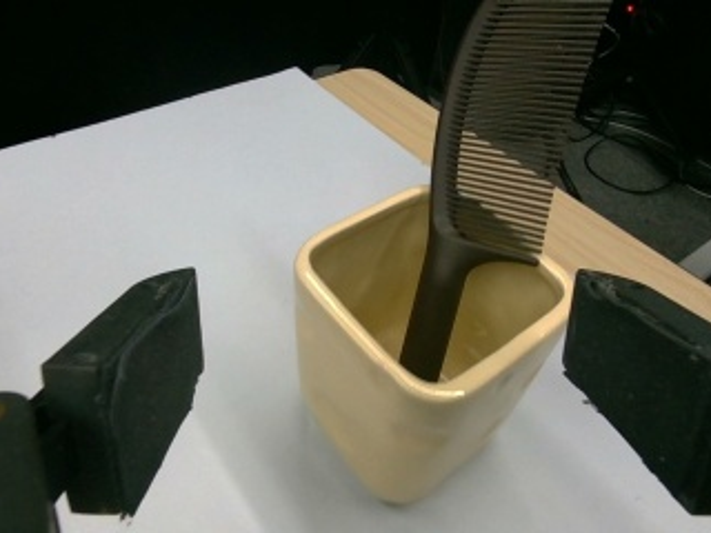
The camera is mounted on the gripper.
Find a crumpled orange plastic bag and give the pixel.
No crumpled orange plastic bag in view, so I can't say.

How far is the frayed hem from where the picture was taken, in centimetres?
This photo doesn't show any frayed hem.

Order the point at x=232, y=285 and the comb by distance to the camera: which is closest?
The nearer one is the comb.

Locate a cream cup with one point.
x=407, y=409

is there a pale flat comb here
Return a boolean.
false

